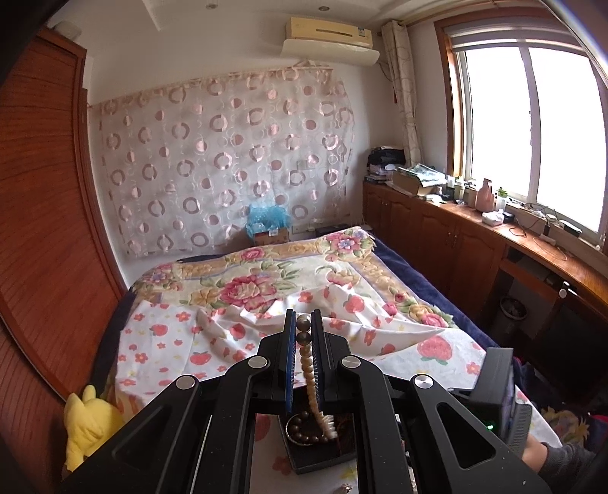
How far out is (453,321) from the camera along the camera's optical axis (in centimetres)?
79.8

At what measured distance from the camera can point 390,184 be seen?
1.861 m

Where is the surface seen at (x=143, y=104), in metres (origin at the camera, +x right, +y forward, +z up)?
(-1.291, 1.240, 1.246)

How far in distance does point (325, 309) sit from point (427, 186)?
126.4 centimetres

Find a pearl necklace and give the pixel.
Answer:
(312, 384)

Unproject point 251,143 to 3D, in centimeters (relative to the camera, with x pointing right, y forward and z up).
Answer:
(-42.7, 172.5, 95.0)

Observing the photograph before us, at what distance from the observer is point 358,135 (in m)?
1.953

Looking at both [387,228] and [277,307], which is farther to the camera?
[387,228]

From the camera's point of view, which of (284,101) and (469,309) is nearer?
(469,309)

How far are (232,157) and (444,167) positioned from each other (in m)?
1.783

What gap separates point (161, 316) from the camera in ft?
2.827

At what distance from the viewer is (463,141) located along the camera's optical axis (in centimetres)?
142.9

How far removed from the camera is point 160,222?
172.9cm

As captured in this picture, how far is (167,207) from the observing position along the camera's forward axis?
1703 millimetres

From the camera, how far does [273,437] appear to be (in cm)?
27.9

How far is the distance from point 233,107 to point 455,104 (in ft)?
5.912

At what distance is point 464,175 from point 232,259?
1.950m

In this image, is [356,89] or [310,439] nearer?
[310,439]
